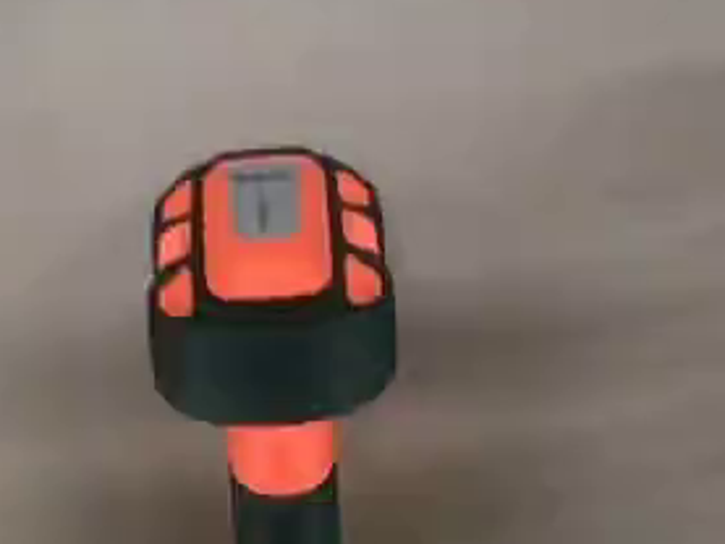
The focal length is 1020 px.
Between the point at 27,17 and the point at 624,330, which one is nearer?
the point at 27,17

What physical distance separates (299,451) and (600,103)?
164 mm

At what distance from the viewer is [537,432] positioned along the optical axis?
364 millimetres

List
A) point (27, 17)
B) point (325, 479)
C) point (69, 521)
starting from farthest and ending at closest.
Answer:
point (69, 521) > point (27, 17) > point (325, 479)

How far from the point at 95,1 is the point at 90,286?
0.315ft

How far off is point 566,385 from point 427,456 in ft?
0.18

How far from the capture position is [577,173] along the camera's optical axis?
0.35m

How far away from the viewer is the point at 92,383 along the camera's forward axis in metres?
0.35

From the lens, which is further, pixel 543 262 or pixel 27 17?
pixel 543 262

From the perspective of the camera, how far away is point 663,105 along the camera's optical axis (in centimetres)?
35.2

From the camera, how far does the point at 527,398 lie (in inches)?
14.25

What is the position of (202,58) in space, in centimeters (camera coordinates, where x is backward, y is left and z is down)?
(-33.5, 5.4, -7.1)

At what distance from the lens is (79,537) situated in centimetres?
35.4

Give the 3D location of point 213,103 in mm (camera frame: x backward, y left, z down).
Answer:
(-337, 50, -57)

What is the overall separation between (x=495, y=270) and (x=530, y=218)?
0.070 feet

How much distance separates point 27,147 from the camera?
1.094ft

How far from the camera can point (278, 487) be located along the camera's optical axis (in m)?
0.27

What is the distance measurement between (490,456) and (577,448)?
0.03 m

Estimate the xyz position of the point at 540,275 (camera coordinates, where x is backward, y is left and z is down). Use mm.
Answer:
(-356, -61, 1)

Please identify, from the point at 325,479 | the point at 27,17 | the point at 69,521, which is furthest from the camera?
the point at 69,521

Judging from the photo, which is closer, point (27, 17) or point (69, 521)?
point (27, 17)

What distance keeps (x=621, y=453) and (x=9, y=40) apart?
25.6cm

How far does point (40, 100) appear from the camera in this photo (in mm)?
332
